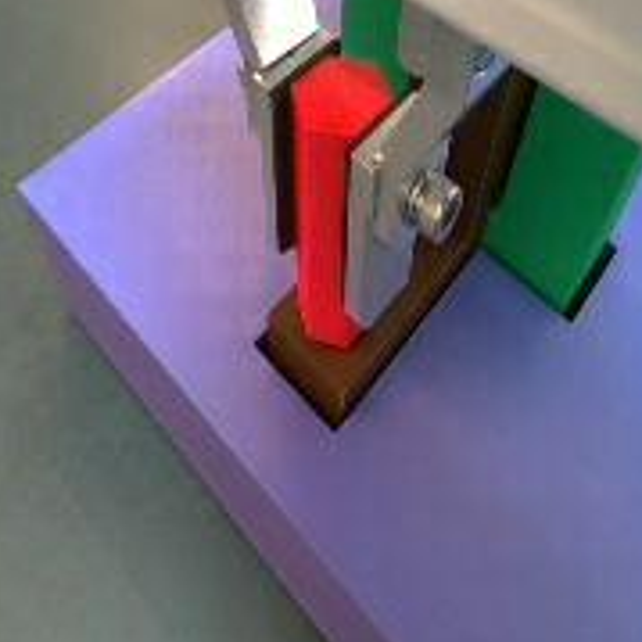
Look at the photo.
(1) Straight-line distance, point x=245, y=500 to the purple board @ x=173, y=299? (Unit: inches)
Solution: ~2.1 inches
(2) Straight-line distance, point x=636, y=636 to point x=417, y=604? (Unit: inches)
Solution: ~2.1 inches
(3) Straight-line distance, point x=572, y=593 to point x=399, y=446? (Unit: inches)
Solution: ~2.1 inches
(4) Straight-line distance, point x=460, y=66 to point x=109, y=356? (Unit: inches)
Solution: ~6.7 inches
